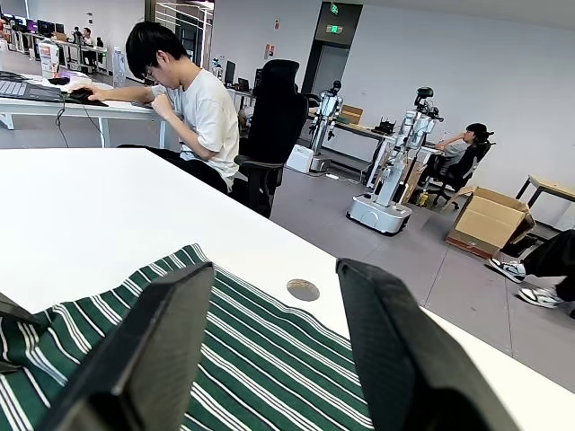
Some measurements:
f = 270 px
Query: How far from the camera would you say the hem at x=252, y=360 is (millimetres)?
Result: about 278 millimetres
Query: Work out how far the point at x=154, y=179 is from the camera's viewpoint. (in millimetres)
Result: about 614 millimetres
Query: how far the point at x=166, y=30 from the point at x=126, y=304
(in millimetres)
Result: about 1228 millimetres
